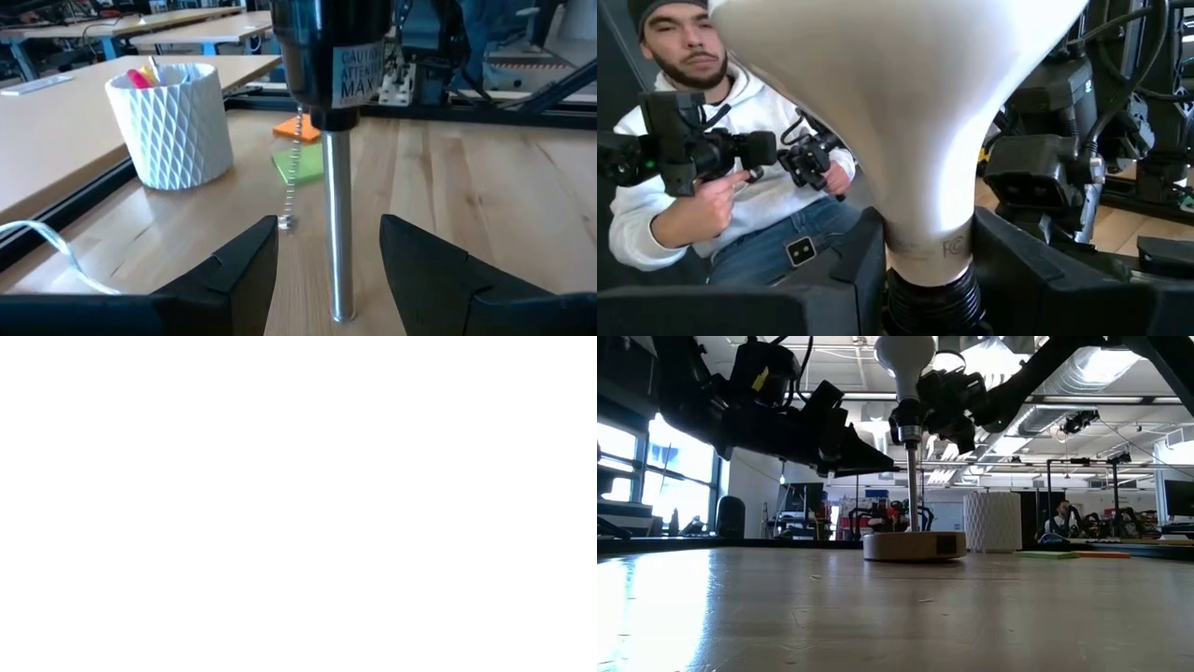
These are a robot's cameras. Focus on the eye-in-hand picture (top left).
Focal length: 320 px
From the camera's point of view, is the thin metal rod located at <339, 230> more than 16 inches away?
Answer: No
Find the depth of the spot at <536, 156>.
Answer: 15 inches
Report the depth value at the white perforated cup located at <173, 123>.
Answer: 13 inches
